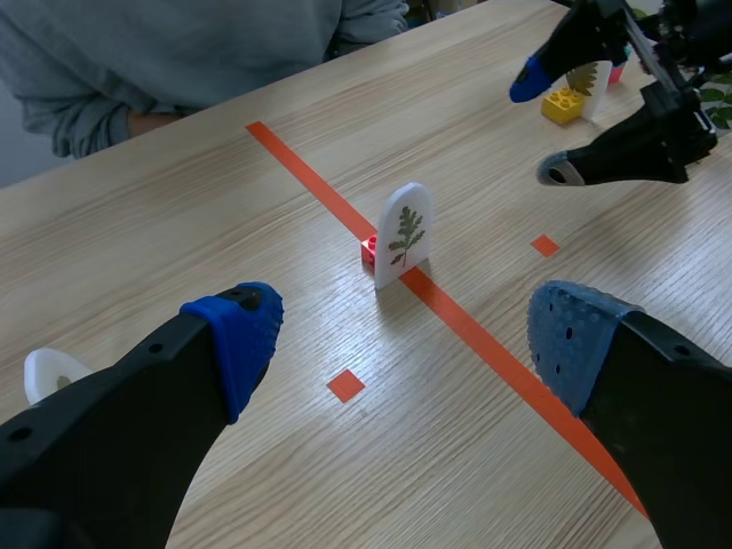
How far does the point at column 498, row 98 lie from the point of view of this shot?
Looks like 54.4 centimetres.
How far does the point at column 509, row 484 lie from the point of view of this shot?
Looks like 28.1 centimetres.
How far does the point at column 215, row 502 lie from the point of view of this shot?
Looks like 27.7 centimetres.
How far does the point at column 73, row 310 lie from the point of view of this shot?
Looks like 36.7 centimetres.
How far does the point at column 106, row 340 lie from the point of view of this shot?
Looks like 34.9 centimetres.
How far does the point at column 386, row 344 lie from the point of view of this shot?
Looks like 34.2 centimetres.
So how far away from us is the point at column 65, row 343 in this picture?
Looks like 34.7 centimetres.
